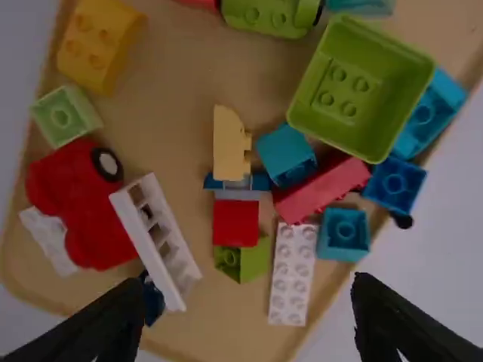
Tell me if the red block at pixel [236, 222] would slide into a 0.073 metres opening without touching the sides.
Yes.
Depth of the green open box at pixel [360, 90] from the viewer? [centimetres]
18.0 centimetres or so.
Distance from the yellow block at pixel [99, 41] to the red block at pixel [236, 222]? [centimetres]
Straight line: 15.1 centimetres.
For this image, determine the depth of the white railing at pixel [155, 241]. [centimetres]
Approximately 21.1 centimetres.
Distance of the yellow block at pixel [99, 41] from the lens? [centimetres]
About 18.9 centimetres.
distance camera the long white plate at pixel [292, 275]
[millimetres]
The depth is 241 millimetres.
